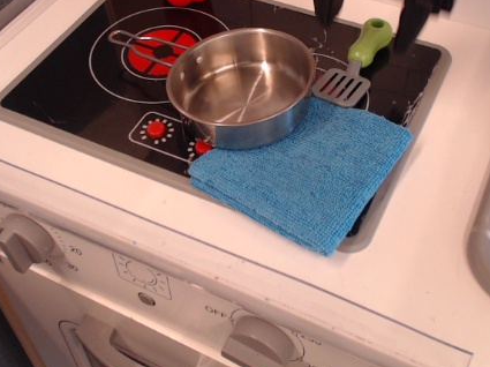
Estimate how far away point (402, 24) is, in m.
0.445
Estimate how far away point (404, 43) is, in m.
0.456
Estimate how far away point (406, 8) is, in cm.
43.6
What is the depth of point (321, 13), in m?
0.473
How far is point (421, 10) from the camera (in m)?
0.431
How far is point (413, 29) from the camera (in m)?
0.444
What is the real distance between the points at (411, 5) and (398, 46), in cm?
3.7
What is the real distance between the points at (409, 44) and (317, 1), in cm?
6.7
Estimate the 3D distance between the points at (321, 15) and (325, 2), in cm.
1.3
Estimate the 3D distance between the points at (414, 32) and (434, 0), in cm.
2.4
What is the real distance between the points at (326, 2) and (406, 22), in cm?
5.6
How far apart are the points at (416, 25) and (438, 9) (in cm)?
1.7
